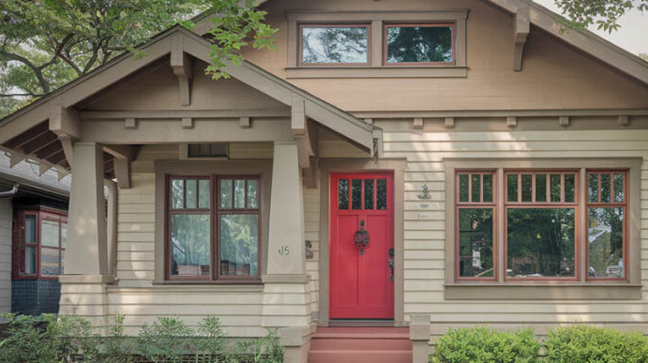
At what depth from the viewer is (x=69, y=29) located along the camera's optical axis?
1827 cm

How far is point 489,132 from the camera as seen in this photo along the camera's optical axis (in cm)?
1160

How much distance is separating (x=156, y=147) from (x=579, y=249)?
679 cm

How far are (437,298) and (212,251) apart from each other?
11.7 ft

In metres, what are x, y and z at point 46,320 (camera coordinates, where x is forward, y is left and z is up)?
(10.46, 3.66, -1.84)

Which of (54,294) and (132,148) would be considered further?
(54,294)

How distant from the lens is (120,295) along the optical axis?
35.7ft

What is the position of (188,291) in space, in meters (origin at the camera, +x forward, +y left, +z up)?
(10.82, 1.88, -1.53)

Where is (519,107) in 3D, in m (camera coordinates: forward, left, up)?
(11.50, -3.02, 1.14)

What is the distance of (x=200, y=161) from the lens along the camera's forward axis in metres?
12.2

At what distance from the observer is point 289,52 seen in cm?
1201

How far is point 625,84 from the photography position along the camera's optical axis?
11.3 m

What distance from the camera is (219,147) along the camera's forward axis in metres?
12.2

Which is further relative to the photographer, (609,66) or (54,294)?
(54,294)

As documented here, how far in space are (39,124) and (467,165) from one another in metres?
6.26

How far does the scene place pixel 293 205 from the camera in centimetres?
1033

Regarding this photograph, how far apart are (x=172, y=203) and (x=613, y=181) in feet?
22.7

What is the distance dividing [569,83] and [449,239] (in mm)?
3031

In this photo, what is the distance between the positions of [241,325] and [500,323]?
3850 mm

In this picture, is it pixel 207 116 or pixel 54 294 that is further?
pixel 54 294

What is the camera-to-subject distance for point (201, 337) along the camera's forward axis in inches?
414
